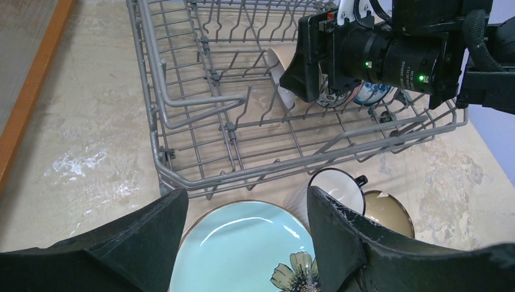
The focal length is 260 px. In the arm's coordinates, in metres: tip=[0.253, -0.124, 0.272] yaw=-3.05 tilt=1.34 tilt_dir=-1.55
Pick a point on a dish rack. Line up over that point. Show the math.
Dish rack: pixel (233, 142)
Where the gripper would land: (208, 244)
Gap right in the picture ≈ 0.029 m
Gap up in the picture ≈ 0.167 m
Picture right, in the arm's axes = (cos(yaw), sin(yaw)) = (cos(-3.05), sin(-3.05)) = (-0.996, -0.091)
Picture up, in the arm's axes = (-sin(yaw), cos(yaw)) = (0.091, -0.996)
Move = gap right · picture right + gap up · picture up = 0.029 · (-0.996, -0.091) + 0.167 · (0.091, -0.996) = (-0.014, -0.169) m
Target = tip + move = (0.253, -0.124) + (-0.014, -0.169) = (0.239, -0.293) m
Length of the move = √((-0.014)² + (-0.169)²) = 0.170 m
Lined up before moving (within 0.02 m)? 0.170 ≥ 0.02, so no
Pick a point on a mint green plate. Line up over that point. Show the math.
Mint green plate: pixel (247, 252)
Where the gripper would land: (208, 244)
Gap right in the picture ≈ 0.051 m
Gap up in the picture ≈ -0.007 m
Picture right, in the arm's axes = (cos(yaw), sin(yaw)) = (cos(-3.05), sin(-3.05)) = (-0.996, -0.091)
Picture up, in the arm's axes = (-sin(yaw), cos(yaw)) = (0.091, -0.996)
Move = gap right · picture right + gap up · picture up = 0.051 · (-0.996, -0.091) + (-0.007) · (0.091, -0.996) = (-0.051, 0.002) m
Target = tip + move = (0.253, -0.124) + (-0.051, 0.002) = (0.202, -0.122) m
Length of the move = √((-0.051)² + 0.002²) = 0.051 m
Lined up before moving (within 0.02 m)? 0.051 ≥ 0.02, so no
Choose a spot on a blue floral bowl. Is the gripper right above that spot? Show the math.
Blue floral bowl: pixel (374, 91)
Where the gripper would land: (208, 244)
Gap right in the picture ≈ 0.287 m
Gap up in the picture ≈ 0.287 m
Picture right, in the arm's axes = (cos(yaw), sin(yaw)) = (cos(-3.05), sin(-3.05)) = (-0.996, -0.091)
Picture up, in the arm's axes = (-sin(yaw), cos(yaw)) = (0.091, -0.996)
Move = gap right · picture right + gap up · picture up = 0.287 · (-0.996, -0.091) + 0.287 · (0.091, -0.996) = (-0.260, -0.312) m
Target = tip + move = (0.253, -0.124) + (-0.260, -0.312) = (-0.007, -0.436) m
Length of the move = √((-0.260)² + (-0.312)²) = 0.406 m
Lined up (within 0.02 m)? 0.406 ≥ 0.02, so no
